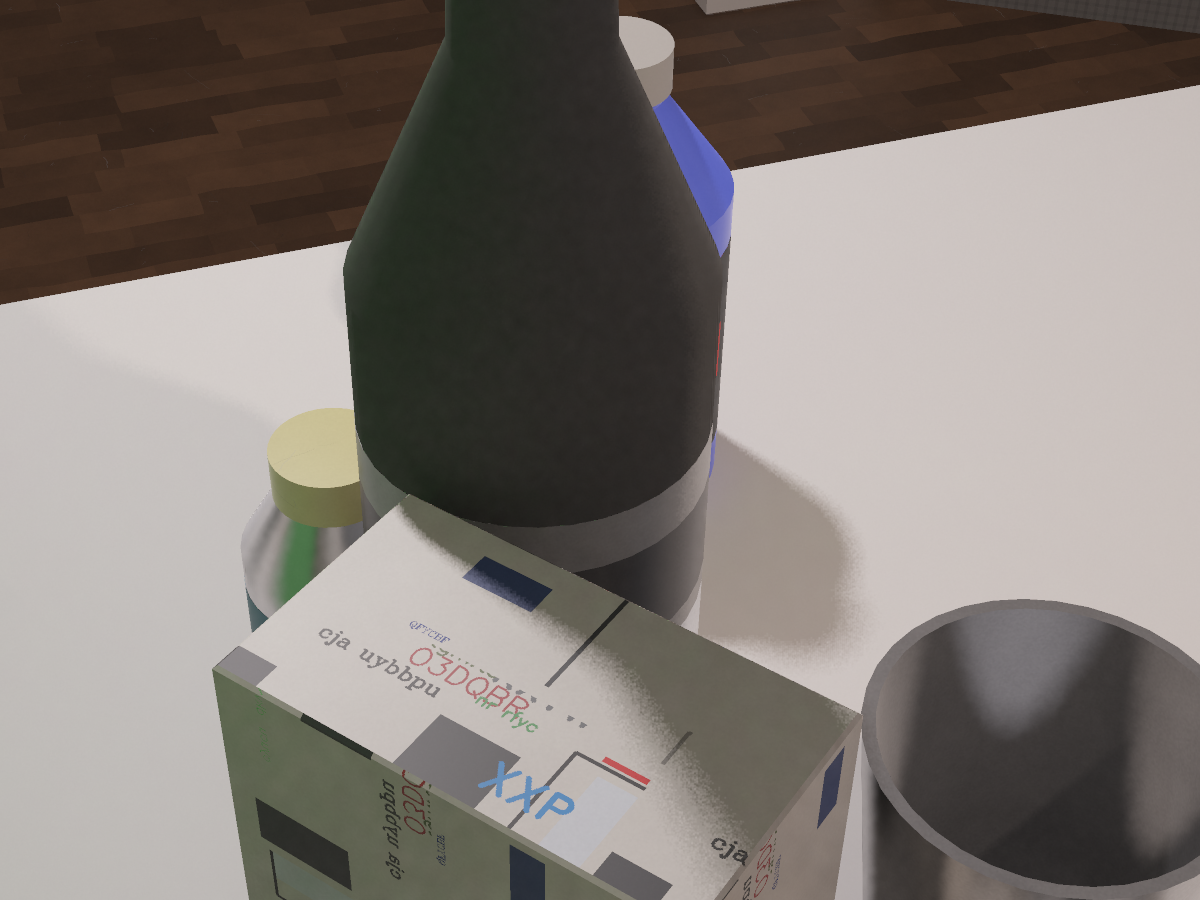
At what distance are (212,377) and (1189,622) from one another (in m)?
0.323

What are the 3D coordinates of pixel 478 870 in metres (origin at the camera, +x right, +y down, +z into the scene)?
(-0.021, 0.072, 0.339)

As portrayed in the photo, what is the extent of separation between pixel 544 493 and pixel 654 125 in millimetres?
74

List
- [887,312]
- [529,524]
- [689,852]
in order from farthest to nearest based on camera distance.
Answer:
[887,312] → [529,524] → [689,852]

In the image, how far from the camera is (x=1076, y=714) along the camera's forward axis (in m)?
0.447

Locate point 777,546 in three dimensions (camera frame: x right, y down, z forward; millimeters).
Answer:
(54, 30, 608)

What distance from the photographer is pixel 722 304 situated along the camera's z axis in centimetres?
58.7

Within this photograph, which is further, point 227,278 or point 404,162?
point 227,278

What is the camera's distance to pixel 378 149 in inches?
90.99

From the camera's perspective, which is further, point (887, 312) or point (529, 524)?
point (887, 312)

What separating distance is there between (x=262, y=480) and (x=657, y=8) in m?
2.045

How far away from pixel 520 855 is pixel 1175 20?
7.961ft

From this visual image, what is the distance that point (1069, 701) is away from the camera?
446 millimetres

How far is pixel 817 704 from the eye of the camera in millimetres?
349

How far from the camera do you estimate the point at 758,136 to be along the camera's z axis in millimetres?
2347

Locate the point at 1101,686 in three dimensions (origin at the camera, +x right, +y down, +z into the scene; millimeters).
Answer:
(111, 52, 440)

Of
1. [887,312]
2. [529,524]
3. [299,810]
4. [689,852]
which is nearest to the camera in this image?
[689,852]

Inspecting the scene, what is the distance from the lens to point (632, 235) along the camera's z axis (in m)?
0.368

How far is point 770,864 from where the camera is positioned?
1.096 ft

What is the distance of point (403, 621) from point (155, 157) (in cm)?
202.0

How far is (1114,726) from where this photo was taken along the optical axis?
1.453 ft

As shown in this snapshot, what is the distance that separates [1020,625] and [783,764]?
11.6 centimetres

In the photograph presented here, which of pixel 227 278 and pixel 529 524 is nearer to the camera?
pixel 529 524
